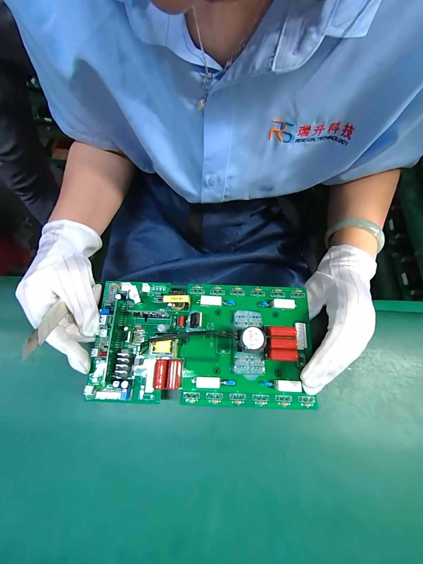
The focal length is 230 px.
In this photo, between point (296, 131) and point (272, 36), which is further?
point (296, 131)

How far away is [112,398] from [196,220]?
27.5cm

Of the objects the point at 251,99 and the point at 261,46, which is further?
the point at 251,99

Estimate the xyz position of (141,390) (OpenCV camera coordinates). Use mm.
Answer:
(-70, 109, 235)

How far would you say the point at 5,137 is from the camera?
0.567 m

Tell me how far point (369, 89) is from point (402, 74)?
0.069 ft

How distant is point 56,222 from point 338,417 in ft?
1.255

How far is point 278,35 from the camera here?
0.153 m

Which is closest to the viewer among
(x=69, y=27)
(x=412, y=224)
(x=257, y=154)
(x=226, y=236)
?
(x=69, y=27)

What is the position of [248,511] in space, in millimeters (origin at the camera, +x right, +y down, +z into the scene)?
(36, 226, 231)

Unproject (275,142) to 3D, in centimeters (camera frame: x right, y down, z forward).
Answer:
(6.6, -14.3, 24.0)

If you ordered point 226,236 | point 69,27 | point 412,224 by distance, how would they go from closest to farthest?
point 69,27 < point 226,236 < point 412,224

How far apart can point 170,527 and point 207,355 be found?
163mm

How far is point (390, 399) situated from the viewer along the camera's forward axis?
0.861 feet

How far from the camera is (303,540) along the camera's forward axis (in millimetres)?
225

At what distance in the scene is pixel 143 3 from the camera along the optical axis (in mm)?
155

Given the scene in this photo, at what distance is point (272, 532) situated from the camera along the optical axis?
0.226 meters

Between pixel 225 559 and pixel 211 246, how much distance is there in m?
0.383

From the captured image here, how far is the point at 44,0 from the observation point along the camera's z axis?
17.3 centimetres

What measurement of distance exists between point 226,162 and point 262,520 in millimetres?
369

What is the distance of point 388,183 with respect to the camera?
12.38 inches

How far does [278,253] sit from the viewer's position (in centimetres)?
38.2

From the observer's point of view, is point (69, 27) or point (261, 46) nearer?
point (261, 46)
